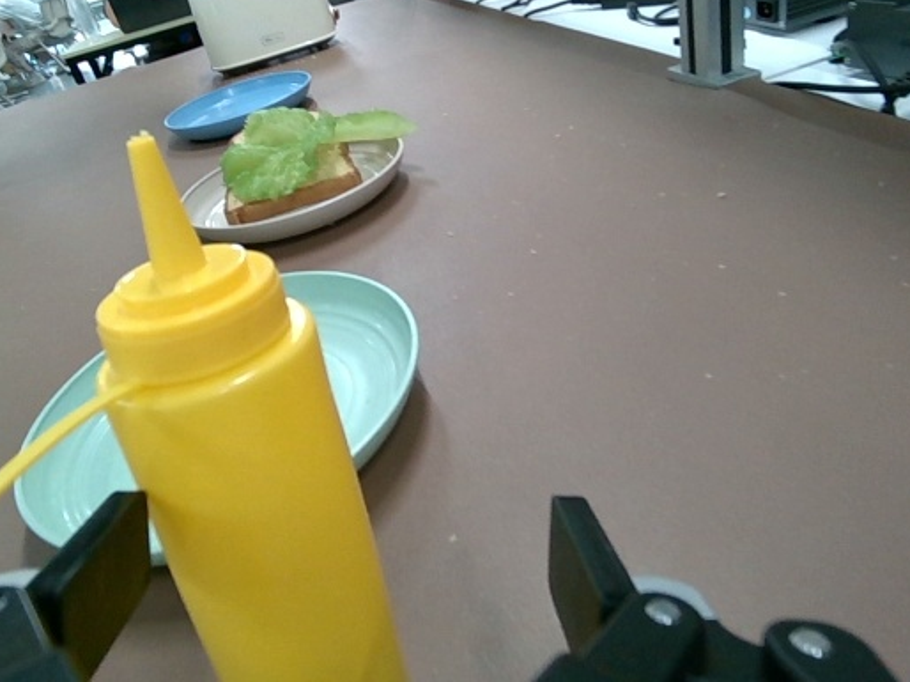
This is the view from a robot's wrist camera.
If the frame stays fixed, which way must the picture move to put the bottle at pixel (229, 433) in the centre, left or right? right
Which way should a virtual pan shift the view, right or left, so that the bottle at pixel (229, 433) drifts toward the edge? right
